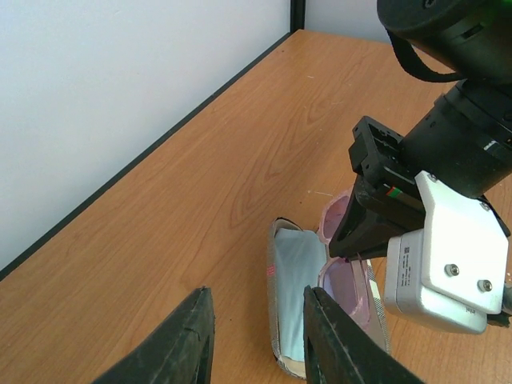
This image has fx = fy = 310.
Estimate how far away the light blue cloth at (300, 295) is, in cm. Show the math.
Actual size ≈ 12.6 cm
Opposite edges: (300, 231), (300, 361)
Size in the image = 361 - 231 = 130 px
Distance = focal length * actual size / size in the image = 310 * 12.6 / 130 = 30.0 cm
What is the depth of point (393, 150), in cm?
19.4
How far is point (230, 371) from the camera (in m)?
0.29
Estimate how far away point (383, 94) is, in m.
0.57
